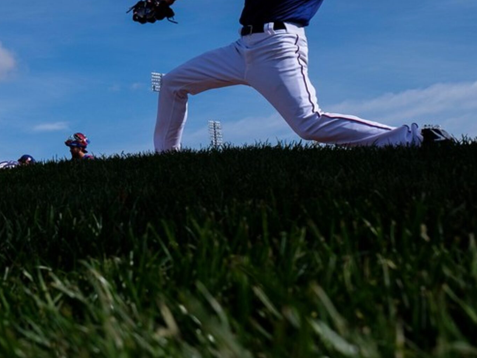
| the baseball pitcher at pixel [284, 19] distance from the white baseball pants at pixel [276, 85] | 0.34 m. |
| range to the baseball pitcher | 4.62 m. |
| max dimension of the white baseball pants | 1.24 m. |
